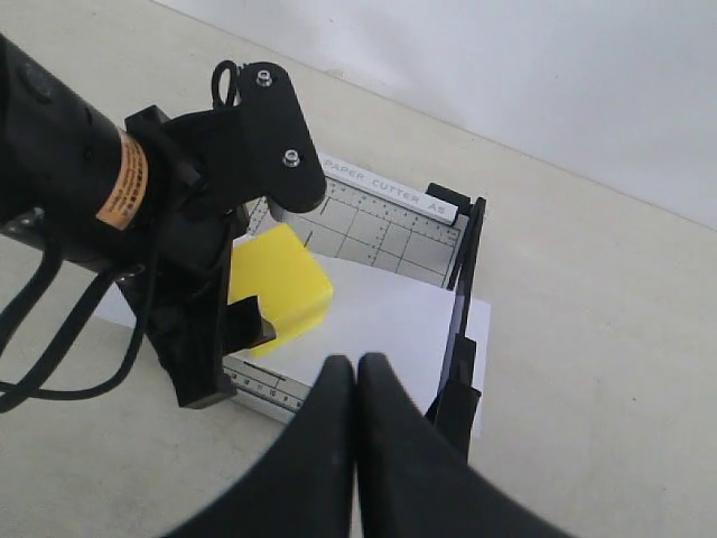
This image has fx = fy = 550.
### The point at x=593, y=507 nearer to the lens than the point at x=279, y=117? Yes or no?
No.

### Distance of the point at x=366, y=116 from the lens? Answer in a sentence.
Its depth is about 59.7 cm.

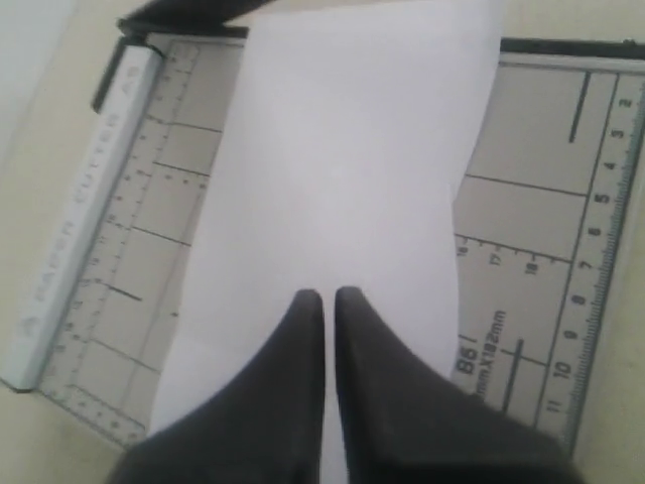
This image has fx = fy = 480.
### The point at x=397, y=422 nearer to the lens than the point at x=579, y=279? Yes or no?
Yes.

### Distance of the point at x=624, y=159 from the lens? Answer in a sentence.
Its depth is about 14.8 cm.

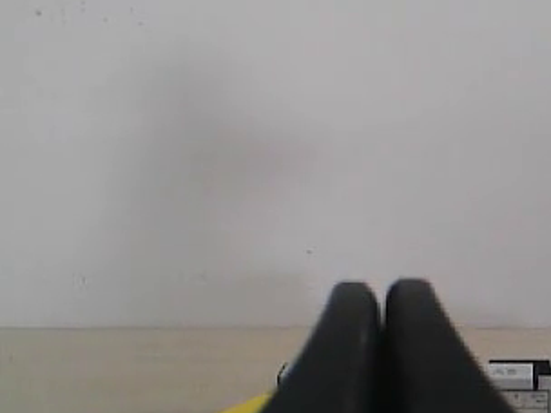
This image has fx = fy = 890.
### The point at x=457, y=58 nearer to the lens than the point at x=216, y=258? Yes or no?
Yes.

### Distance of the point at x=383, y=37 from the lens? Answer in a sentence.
Its depth is about 66.7 cm.

